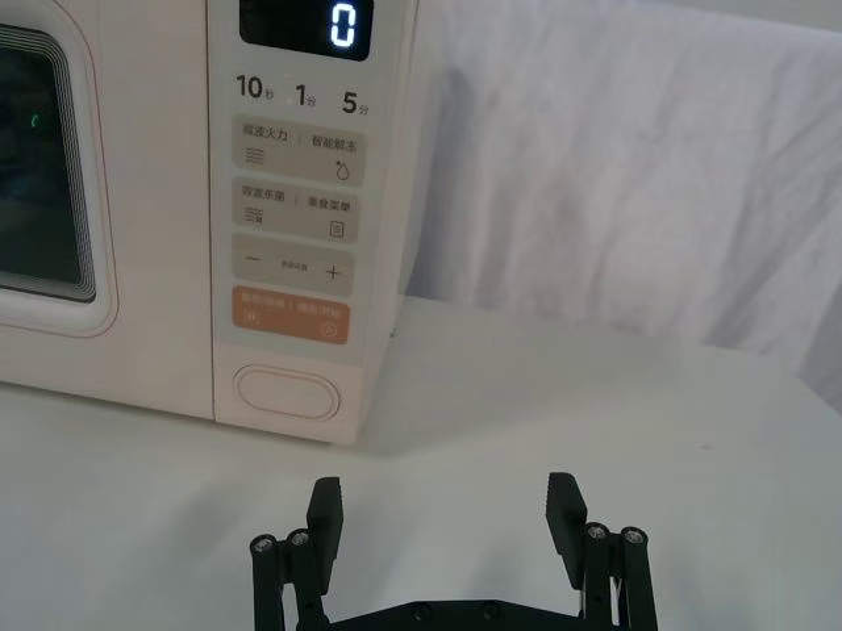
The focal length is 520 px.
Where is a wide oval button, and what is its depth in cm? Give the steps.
Location: (286, 395)
Edge pixels: (235, 384), (338, 401)
Size in pixels = √((338 − 235)² + (401 − 384)²) = 104 px
Actual size ≈ 5.6 cm
Distance from the camera = focal length × actual size ÷ size in pixels = 520 × 5.6 ÷ 104 = 28.0 cm
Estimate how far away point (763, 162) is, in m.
0.518
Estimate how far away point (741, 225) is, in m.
0.544
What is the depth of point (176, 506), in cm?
24.6
